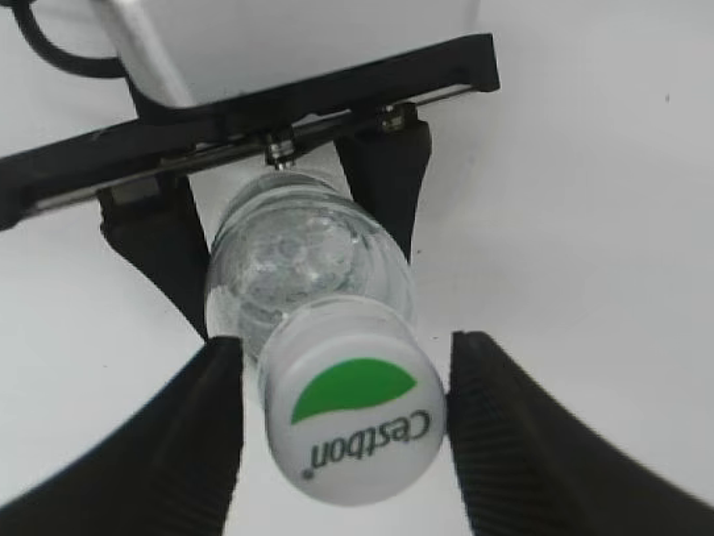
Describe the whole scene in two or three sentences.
A clear plastic bottle with a white cap is between the dark jaws of a gripper, seen from the cap end. The cap has a green leaf-like shape and the word Cestbon, which appears upside down. The background is a plain, pale surface.
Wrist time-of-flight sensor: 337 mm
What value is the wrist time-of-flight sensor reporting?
337 mm
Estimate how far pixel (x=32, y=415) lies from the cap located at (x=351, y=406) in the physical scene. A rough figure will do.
Around 22 cm, point to point.
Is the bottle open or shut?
Shut, with its cap on
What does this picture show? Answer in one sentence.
It shows a black gripper with a clear Cestbon bottle between its jaws, over a plain whitish surface.
